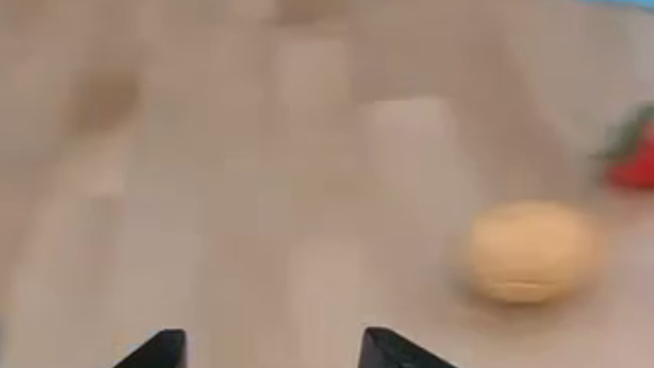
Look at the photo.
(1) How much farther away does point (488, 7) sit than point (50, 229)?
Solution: Around 0.135 m, I think.
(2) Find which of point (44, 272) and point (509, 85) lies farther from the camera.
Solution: Point (509, 85), I'd say.
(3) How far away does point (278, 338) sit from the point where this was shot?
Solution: 0.281 m or so.
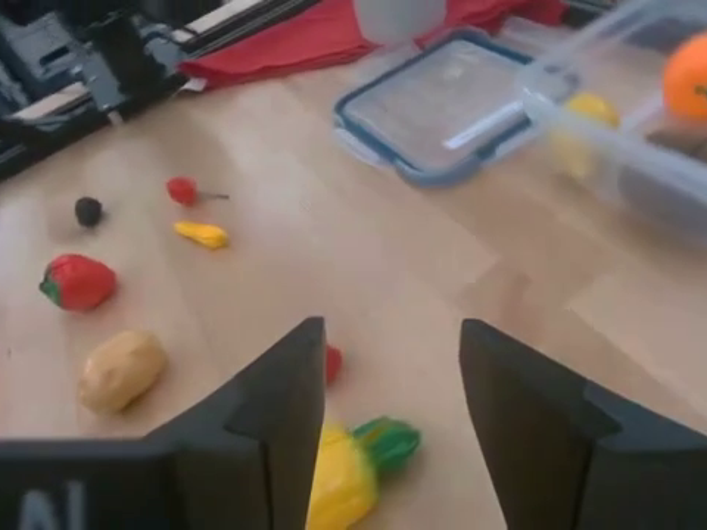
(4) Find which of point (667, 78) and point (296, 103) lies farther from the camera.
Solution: Point (296, 103), I'd say.
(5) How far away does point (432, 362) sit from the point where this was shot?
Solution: 0.271 m or so.
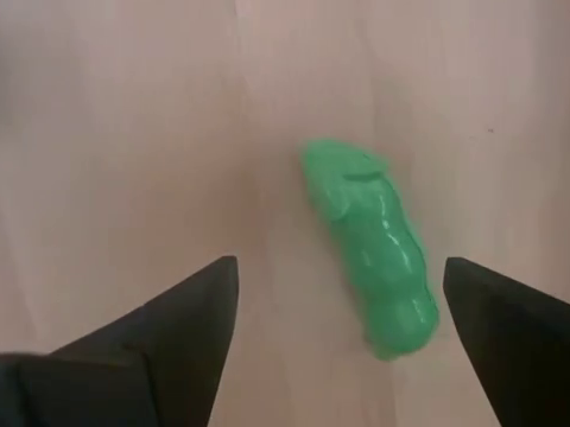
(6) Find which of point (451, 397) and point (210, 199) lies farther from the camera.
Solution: Point (451, 397), I'd say.
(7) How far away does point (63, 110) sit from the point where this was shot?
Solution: 0.131 m or so.
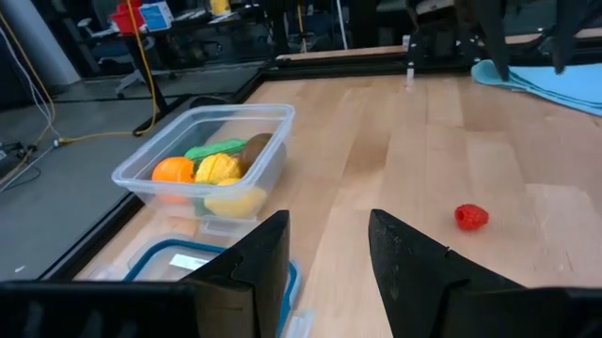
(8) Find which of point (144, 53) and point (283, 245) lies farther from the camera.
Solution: Point (144, 53), I'd say.
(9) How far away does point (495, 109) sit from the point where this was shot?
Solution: 0.418 m or so.
